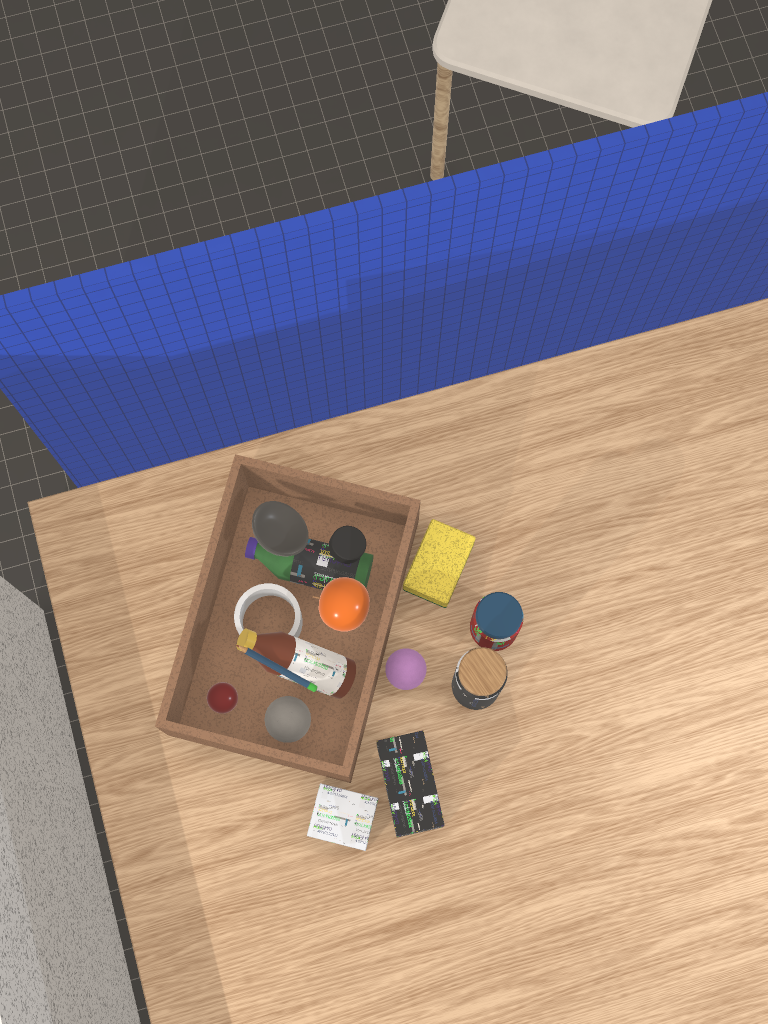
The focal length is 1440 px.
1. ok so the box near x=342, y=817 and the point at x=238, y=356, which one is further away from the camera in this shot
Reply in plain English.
I'd go with the point at x=238, y=356.
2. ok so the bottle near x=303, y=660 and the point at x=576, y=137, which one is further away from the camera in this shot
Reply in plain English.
I'd go with the point at x=576, y=137.
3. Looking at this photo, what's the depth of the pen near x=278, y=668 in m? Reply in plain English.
I'd estimate 1.90 m.
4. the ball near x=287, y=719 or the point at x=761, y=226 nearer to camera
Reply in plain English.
The ball near x=287, y=719, I think.
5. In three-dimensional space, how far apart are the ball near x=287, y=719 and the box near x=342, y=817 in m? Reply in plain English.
Around 0.15 m, point to point.
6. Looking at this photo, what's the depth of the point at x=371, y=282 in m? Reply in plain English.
Approximately 2.19 m.
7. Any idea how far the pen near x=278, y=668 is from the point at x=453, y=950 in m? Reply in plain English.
They're about 0.44 m apart.
